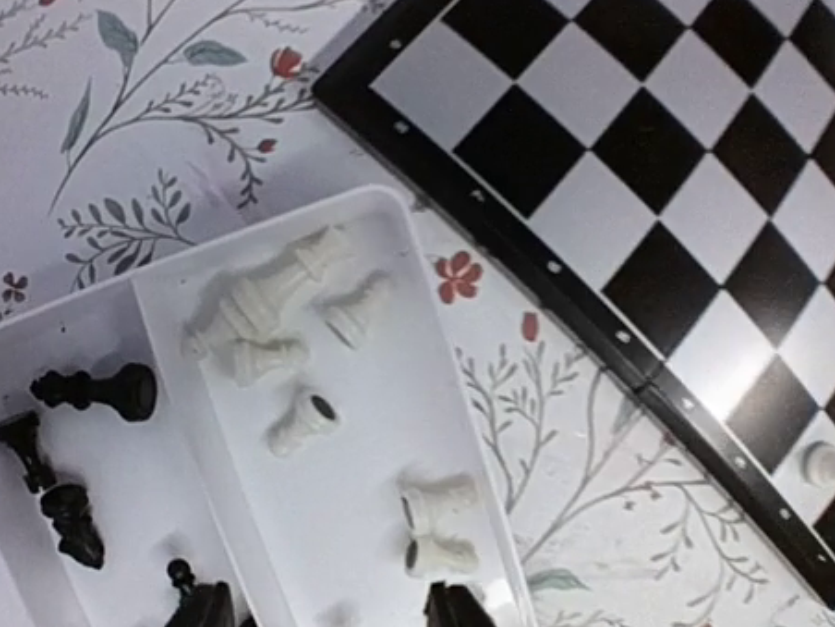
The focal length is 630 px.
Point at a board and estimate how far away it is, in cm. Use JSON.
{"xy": [653, 80], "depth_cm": 18.2}
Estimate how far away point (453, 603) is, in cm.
8.4
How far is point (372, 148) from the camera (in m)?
0.192
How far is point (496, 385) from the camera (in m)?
0.201
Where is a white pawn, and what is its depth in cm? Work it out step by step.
Pixel: (348, 319)
Edges: (335, 333), (388, 280)
Size in the image = sqrt((388 - 335)^2 + (333 - 280)^2) = 75 px
Physical size ≈ 2.5 cm
Depth = focal length * physical size / size in the image = 630 * 2.5 / 75 = 21.0 cm
